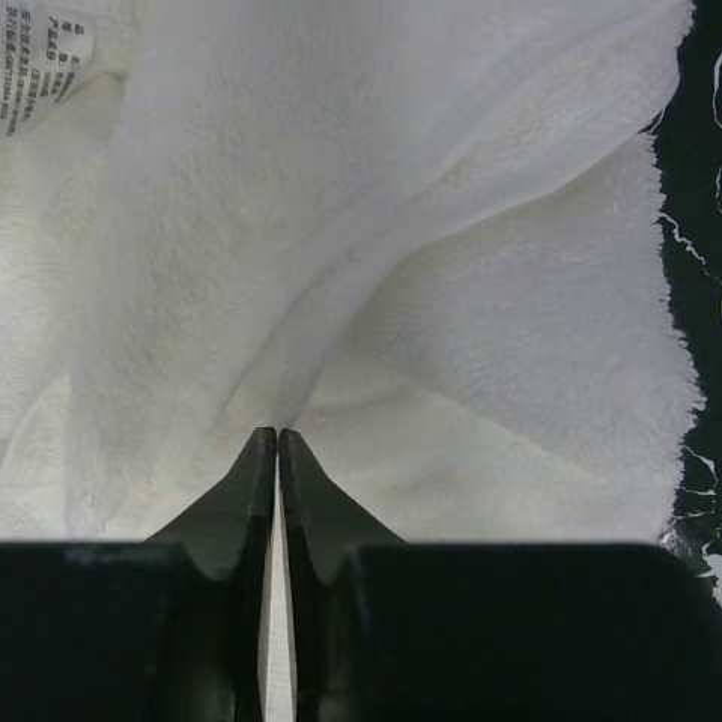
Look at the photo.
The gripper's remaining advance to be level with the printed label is 2 inches.
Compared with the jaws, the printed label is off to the left.
